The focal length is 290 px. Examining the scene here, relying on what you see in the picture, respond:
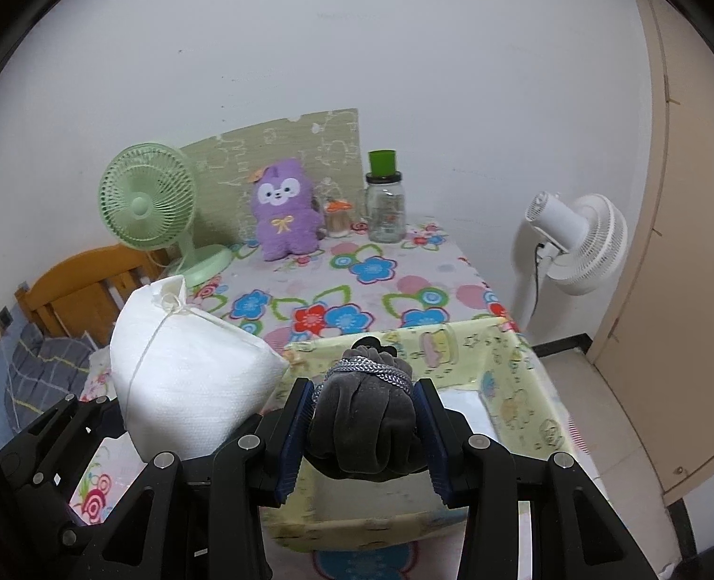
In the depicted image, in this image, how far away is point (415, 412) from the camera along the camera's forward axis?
10.2cm

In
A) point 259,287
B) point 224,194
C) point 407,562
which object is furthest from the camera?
point 224,194

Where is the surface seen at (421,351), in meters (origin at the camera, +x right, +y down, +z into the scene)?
(0.055, 0.053, 0.243)

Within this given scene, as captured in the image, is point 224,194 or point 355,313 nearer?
point 355,313

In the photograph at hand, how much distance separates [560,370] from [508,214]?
2.790ft

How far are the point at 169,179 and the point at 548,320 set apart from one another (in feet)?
4.317

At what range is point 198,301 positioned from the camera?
498 mm

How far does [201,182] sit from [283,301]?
1.365ft

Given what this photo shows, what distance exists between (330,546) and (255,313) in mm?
378

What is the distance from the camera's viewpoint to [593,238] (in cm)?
51.5

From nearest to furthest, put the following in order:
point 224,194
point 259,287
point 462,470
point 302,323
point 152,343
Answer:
point 462,470 → point 152,343 → point 302,323 → point 259,287 → point 224,194

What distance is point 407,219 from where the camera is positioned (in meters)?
0.695

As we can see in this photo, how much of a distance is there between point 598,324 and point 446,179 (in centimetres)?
109.5

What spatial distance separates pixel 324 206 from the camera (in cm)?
62.2

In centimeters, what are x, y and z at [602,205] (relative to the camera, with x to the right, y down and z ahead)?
(60.0, -22.5, 50.4)

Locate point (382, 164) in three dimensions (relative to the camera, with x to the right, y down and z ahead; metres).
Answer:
(0.047, -0.237, 0.514)

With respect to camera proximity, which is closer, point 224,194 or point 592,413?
point 224,194

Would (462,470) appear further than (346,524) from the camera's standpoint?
No

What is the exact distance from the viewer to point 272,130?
56.8 cm

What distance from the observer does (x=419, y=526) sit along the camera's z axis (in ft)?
0.366

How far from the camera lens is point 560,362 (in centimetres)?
111.0

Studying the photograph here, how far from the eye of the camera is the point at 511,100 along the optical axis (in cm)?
54.5

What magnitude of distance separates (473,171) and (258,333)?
0.624m
